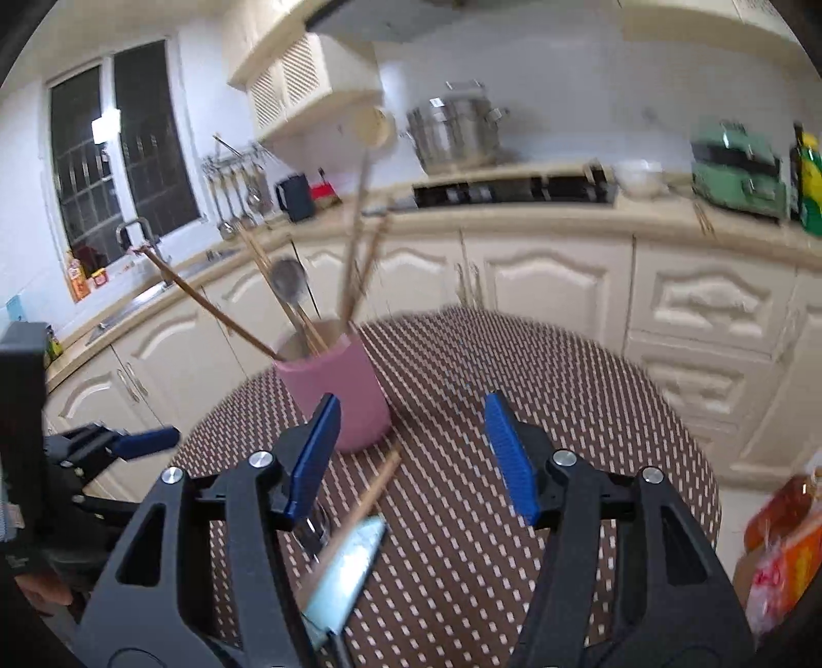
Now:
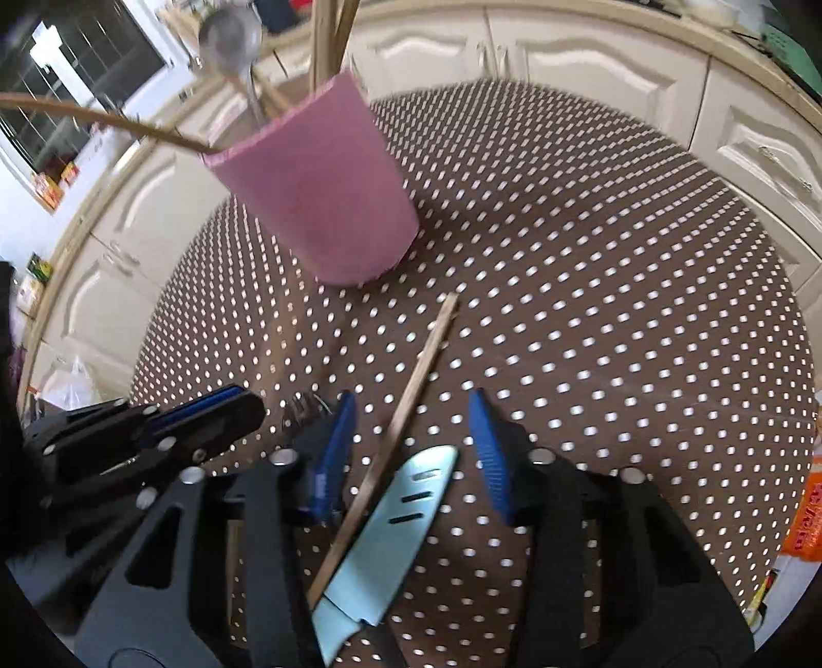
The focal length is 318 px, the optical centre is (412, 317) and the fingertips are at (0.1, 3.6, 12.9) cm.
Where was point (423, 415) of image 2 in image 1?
[377, 511]
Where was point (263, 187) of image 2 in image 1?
[306, 389]
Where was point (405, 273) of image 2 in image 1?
[379, 448]
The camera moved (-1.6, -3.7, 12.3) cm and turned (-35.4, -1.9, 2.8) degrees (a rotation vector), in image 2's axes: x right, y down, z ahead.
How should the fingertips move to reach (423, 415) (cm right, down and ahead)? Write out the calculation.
Same point in image 1: (377, 511)
Lens distortion: too large to triangulate
Estimated depth ~ 14.1 cm
Right of the camera ~ 0.5 cm
Down from the camera ~ 4.5 cm
From the fingertips = (right, down, depth) - fingertips = (0.5, 4.5, 14.1) - (0.1, 3.6, 12.9) = (0.4, 0.9, 1.2) cm
If I closed now, would that point be between the fingertips? maybe
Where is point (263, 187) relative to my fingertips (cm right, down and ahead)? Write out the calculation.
Same point in image 1: (306, 389)
Lens distortion: too large to triangulate
Estimated depth ~ 11.3 cm
Right of the camera ~ -6.2 cm
Down from the camera ~ -5.4 cm
From the fingertips = (right, down, depth) - fingertips = (-6.2, -5.4, 11.3) - (0.1, 3.6, 12.9) = (-6.3, -9.0, -1.6) cm
If I closed now, would that point be between the fingertips? no
